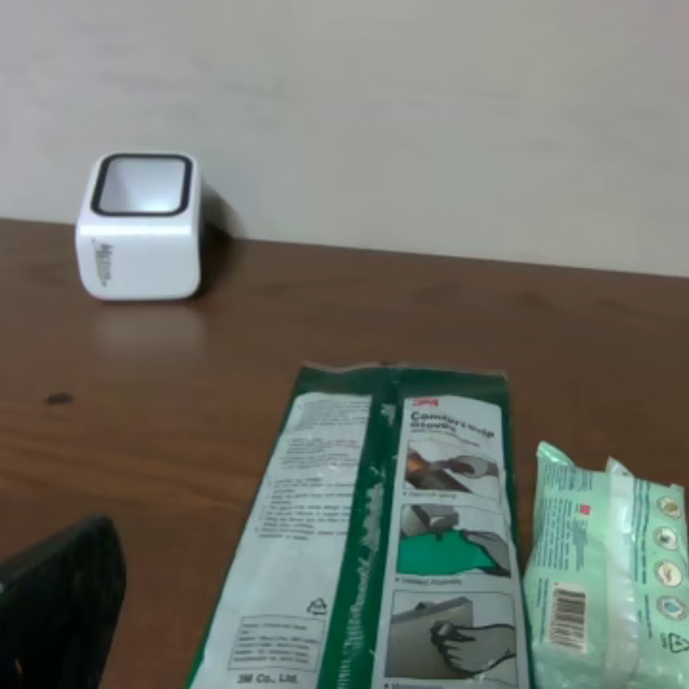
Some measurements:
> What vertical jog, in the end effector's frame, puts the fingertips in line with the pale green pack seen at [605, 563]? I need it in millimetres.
down by 139
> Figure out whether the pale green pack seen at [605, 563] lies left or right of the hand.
right
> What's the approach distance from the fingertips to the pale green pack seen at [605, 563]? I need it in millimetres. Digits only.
145
